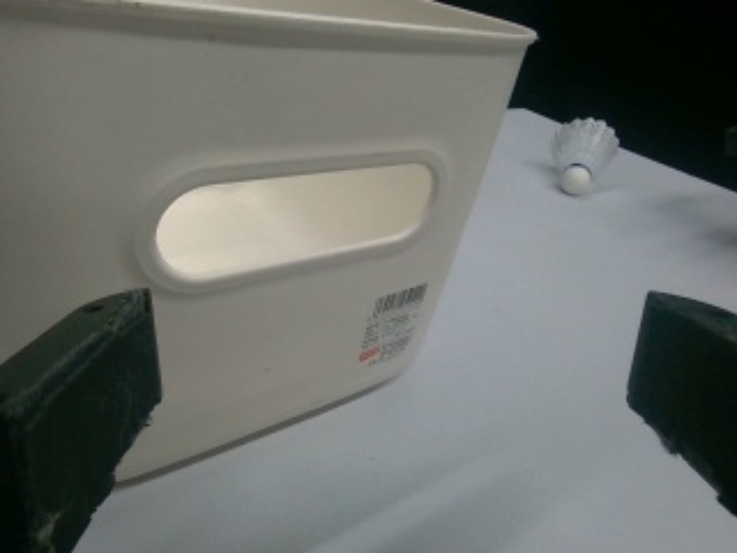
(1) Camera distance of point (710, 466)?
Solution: From the viewpoint of this photo, point (710, 466) is 7.5 centimeters away.
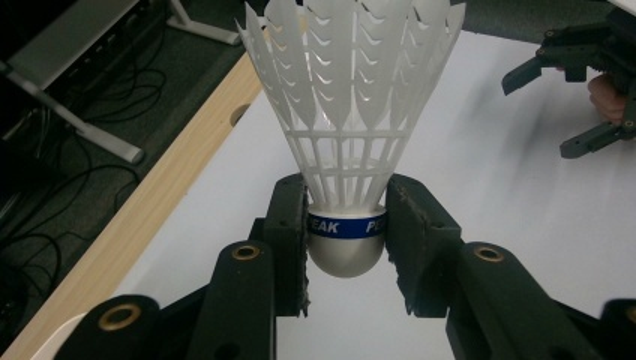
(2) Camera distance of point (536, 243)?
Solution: From the viewpoint of this photo, point (536, 243) is 32.9 centimeters away.
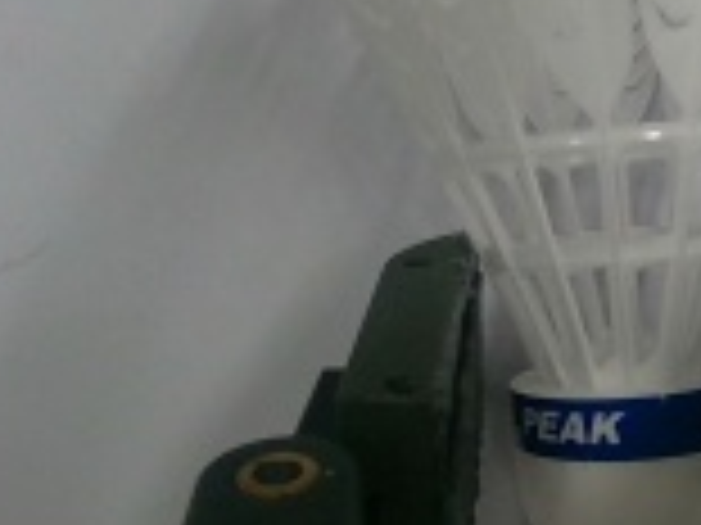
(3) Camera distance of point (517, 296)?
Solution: From the viewpoint of this photo, point (517, 296) is 8.5 centimeters away.
